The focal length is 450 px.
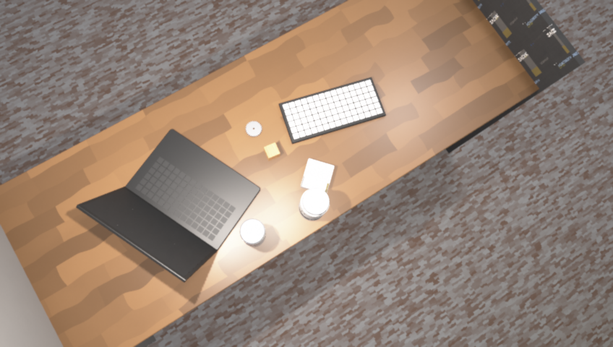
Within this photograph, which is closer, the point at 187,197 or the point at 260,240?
the point at 260,240

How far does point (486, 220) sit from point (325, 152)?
1.153 meters

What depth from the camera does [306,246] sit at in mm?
2017

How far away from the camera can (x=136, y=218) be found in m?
1.146

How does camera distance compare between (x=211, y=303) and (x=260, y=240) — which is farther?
(x=211, y=303)

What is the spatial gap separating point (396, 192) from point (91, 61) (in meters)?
1.578

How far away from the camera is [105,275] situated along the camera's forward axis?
1.203m

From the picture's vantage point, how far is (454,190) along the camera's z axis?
2.131 meters

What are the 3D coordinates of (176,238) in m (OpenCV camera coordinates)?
(-0.340, 0.171, 1.164)

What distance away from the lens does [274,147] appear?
1.280 metres

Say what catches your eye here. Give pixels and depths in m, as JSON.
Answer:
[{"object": "box", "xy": [316, 175], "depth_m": 1.283}, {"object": "gear", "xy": [255, 131], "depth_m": 1.315}, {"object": "keyboard", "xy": [332, 110], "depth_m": 1.339}, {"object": "laptop", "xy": [176, 206], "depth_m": 1.245}]

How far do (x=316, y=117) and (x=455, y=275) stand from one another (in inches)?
45.42

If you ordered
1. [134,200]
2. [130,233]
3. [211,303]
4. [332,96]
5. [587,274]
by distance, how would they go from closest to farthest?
[130,233], [134,200], [332,96], [211,303], [587,274]

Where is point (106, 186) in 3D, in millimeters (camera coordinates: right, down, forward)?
(-562, 36, 1254)

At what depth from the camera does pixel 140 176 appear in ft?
4.120

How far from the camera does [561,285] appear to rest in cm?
207.1

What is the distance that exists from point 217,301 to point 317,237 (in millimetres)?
518

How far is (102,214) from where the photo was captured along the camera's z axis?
1.082 m
